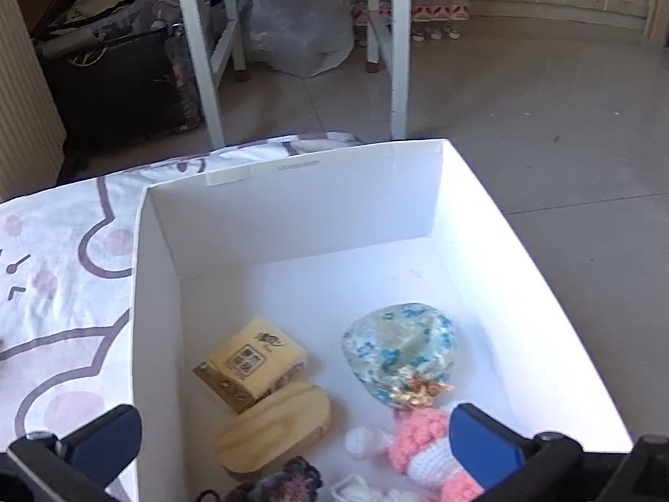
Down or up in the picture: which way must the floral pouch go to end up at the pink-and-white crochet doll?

down

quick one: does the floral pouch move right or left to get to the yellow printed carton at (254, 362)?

left

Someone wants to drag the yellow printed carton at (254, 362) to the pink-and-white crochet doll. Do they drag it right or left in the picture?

right

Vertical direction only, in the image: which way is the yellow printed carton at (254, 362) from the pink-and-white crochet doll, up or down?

up

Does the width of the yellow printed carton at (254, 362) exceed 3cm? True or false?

true

